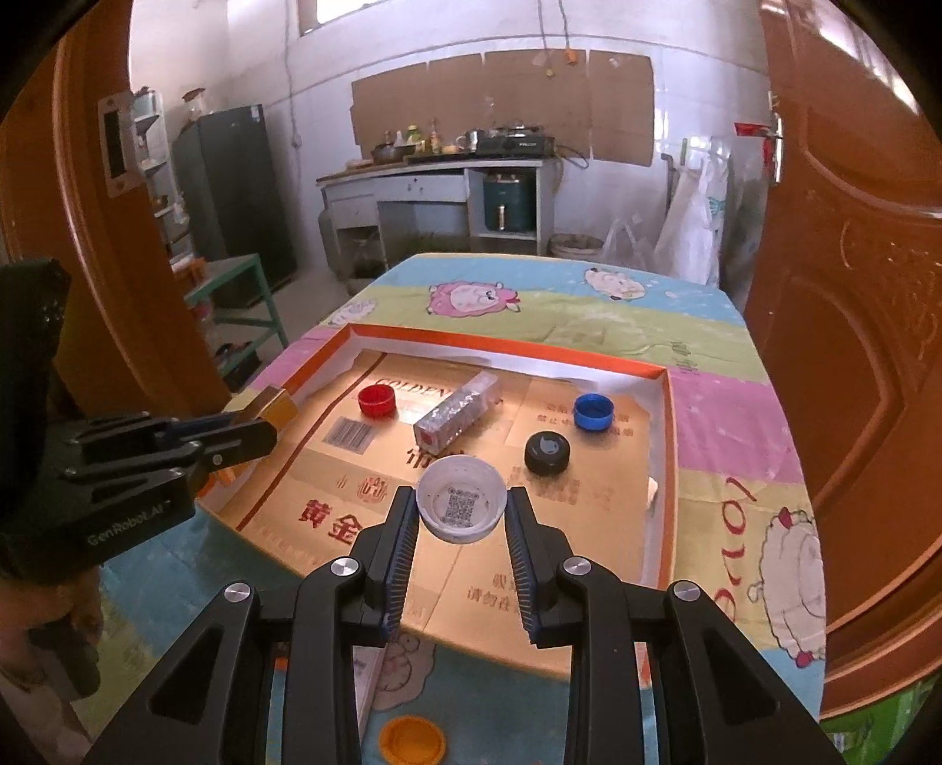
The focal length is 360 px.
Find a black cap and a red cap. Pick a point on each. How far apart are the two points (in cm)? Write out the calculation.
Black cap: at (547, 450), depth ≈ 22.4 cm
Red cap: at (377, 399), depth ≈ 28.7 cm
Gap across the image ≈ 12.6 cm
Depth gap = 28.7 − 22.4 = 6.3 cm
Distance = √(gap across the image² + depth gap²) = √(12.6² + 6.3²) = 14.1 cm
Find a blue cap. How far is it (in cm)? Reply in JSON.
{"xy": [593, 410], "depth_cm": 25.8}
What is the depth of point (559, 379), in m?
0.30
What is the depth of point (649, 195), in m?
1.50
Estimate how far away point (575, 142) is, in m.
1.48
